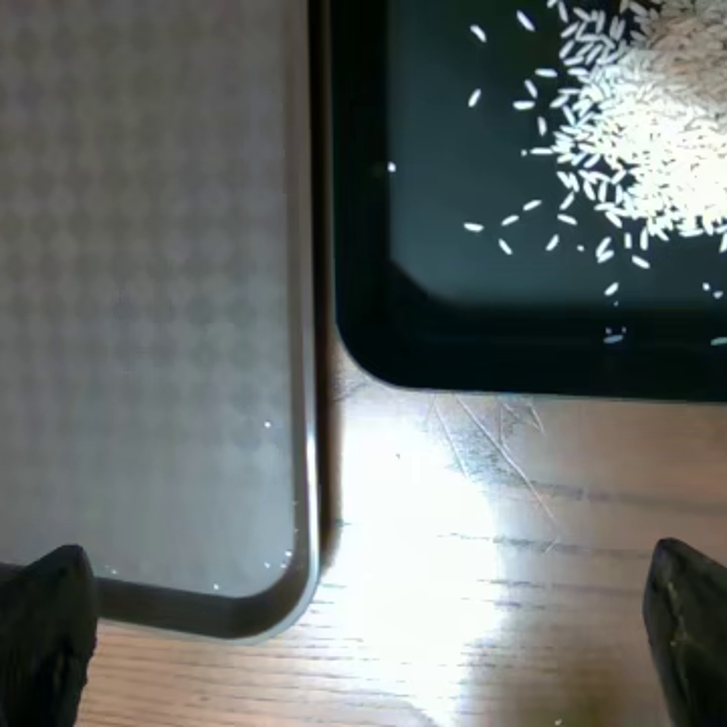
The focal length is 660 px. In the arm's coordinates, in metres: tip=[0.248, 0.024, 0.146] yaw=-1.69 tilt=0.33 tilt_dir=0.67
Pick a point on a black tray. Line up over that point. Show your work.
Black tray: pixel (473, 320)
Spot straight below the gripper: (448, 401)
Offset right in the image ~ 0.005 m
Offset up in the image ~ 0.021 m
Image right, in the arm's axes = (cos(yaw), sin(yaw)) = (cos(-1.69), sin(-1.69)) = (-0.119, -0.993)
Image up, in the arm's axes = (-sin(yaw), cos(yaw)) = (0.993, -0.119)
Move = offset right * image right + offset up * image up = 0.005 * (-0.119, -0.993) + 0.021 * (0.993, -0.119) = (0.020, -0.007) m
Target = tip + move = (0.248, 0.024) + (0.020, -0.007) = (0.268, 0.017) m
Distance to move = sqrt(0.020**2 + (-0.007)**2) = 0.021 m
Already lined up (within 0.02 m)? 0.021 >= 0.02, so no
